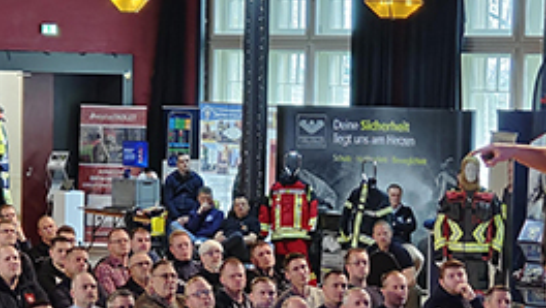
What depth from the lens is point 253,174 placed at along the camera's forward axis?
1549 centimetres

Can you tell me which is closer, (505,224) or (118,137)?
(505,224)

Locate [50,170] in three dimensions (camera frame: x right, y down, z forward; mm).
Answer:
(-2714, 205, 19141)

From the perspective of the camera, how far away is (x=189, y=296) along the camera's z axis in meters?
8.34

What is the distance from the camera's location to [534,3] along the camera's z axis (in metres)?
15.8

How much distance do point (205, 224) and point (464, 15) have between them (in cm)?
374

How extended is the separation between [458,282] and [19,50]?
1041cm

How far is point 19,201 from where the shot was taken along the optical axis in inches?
771

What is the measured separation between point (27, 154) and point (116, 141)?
1375 millimetres

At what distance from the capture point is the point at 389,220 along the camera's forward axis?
14.3 metres

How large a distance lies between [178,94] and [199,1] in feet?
3.85

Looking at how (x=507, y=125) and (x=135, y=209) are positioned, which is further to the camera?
(x=135, y=209)

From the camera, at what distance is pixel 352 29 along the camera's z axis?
17094 mm

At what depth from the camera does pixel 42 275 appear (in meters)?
10.8

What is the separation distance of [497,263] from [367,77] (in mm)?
4074

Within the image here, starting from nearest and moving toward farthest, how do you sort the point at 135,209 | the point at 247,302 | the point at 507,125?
the point at 247,302 → the point at 507,125 → the point at 135,209

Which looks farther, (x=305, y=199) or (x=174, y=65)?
(x=174, y=65)

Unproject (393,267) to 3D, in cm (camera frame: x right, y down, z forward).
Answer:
(93, 88, 1194)

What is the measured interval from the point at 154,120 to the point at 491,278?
6960 millimetres

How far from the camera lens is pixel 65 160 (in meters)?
18.9

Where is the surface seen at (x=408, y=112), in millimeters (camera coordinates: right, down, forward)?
(1258, -384, 14443)

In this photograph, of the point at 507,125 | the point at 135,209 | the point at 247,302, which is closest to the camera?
the point at 247,302

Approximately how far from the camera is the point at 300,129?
15.1 m
